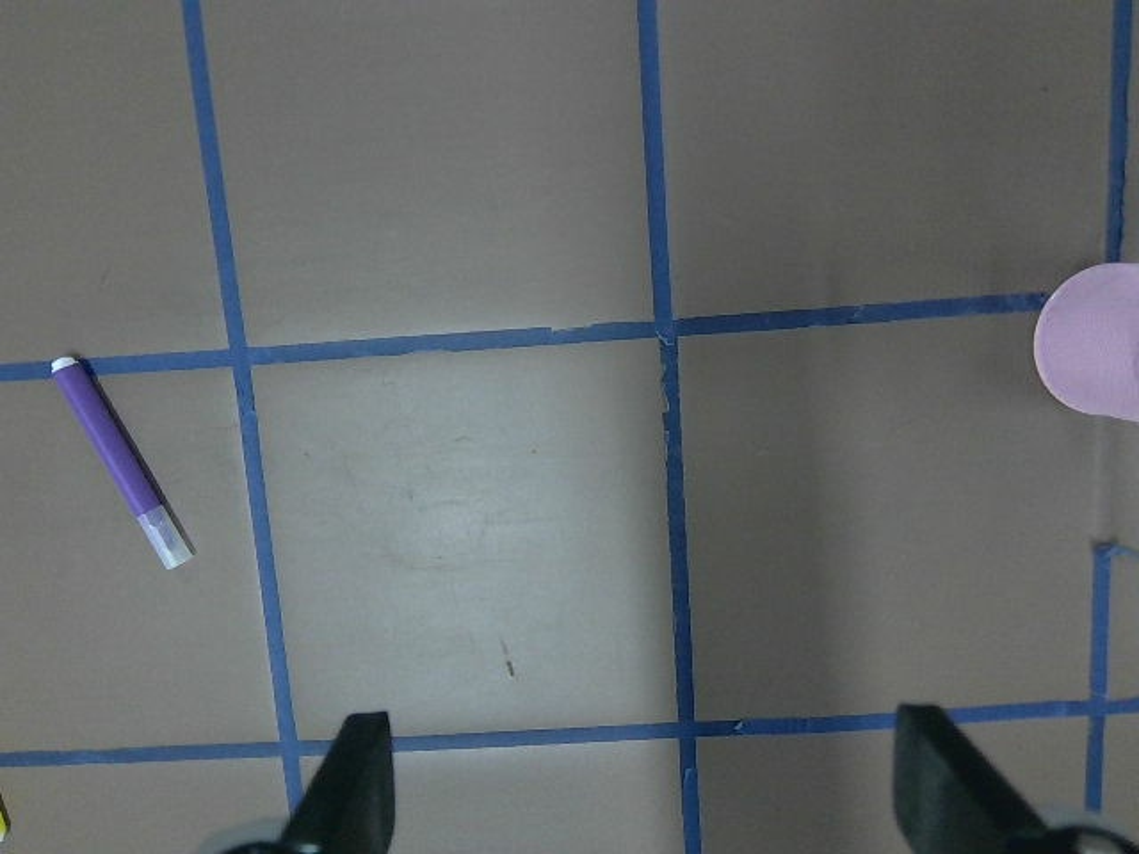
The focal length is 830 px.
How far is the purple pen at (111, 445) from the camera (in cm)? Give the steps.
True size ≈ 13.5 cm
Edge pixels: (60, 357), (180, 565)
Apparent size = √((180 - 60)² + (565 - 357)²) = 240 px
Depth = focal length × true size / apparent size = 830 × 13.5 / 240 = 46.7 cm
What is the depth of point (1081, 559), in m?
0.47
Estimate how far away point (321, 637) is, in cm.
49.3
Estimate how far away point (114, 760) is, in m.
0.51
